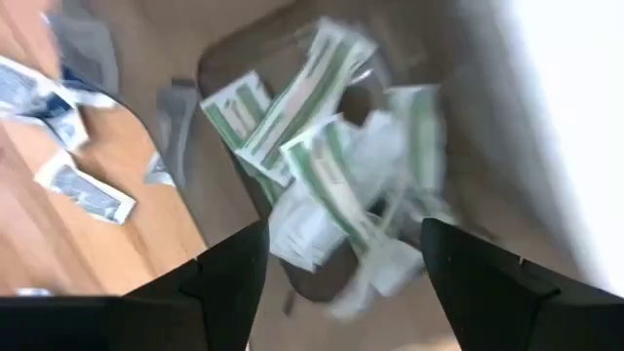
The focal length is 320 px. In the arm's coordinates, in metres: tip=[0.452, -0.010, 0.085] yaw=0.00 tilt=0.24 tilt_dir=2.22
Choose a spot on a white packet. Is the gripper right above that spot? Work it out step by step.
White packet: pixel (107, 204)
Where the gripper would land: (348, 193)
Offset right in the picture: about -0.159 m
Offset up in the picture: about -0.017 m
Picture right, in the arm's axes = (cos(yaw), sin(yaw)) = (cos(0.00), sin(0.00)) = (1.000, 0.000)
Picture up, in the arm's axes = (-sin(yaw), cos(yaw)) = (0.000, 1.000)
Move = offset right * picture right + offset up * picture up = -0.159 * (1.000, 0.000) + (-0.017) * (0.000, 1.000) = (-0.159, -0.017) m
New position = tip + move = (0.452, -0.010) + (-0.159, -0.017) = (0.293, -0.027) m
Distance to move = sqrt((-0.159)^2 + (-0.017)^2) = 0.160 m
Lined up (within 0.02 m)? 0.160 >= 0.02, so no
